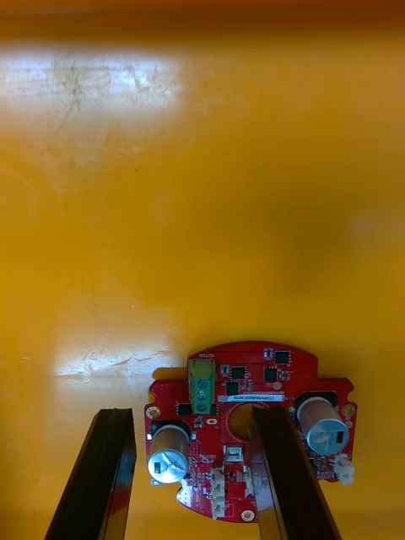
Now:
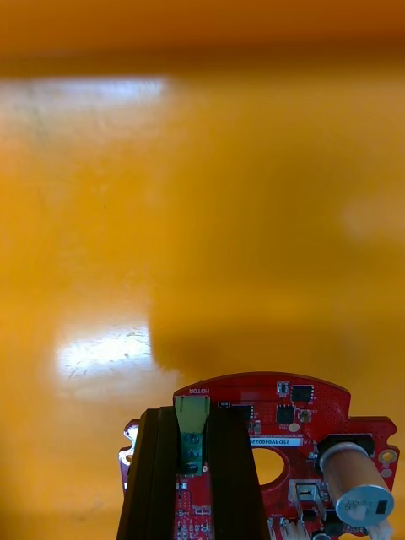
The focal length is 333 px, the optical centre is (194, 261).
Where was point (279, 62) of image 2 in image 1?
[311, 29]
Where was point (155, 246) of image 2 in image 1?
[181, 214]
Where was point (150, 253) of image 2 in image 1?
[176, 221]
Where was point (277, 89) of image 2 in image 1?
[307, 56]
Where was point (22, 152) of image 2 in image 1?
[56, 113]
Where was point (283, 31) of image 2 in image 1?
out of view
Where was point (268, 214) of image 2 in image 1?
[295, 183]
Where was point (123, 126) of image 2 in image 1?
[157, 90]
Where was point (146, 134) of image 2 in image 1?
[179, 98]
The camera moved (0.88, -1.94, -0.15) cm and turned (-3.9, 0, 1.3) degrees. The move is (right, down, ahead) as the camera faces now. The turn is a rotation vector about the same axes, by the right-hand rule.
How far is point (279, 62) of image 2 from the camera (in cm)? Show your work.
Same point in image 1: (311, 29)
Lens distortion: too large to triangulate
Depth ~ 9.5 cm
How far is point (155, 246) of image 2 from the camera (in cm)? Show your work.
Same point in image 1: (181, 214)
Lens distortion: small
Without the rotation = (181, 214) rotated by (3.9, 0, -1.3) degrees = (180, 191)
Shift in y = 191 - 246 = -55 px
Pixels from centre = 191 - 261 = -70 px
Depth = (focal length * move down - pixels from centre * move ahead) / shift = (333 * (-1.94) - (-70) * (-0.15)) / (-55) = (-646.02 - 10.5) / (-55) = -656.52 / (-55) = 11.9 cm
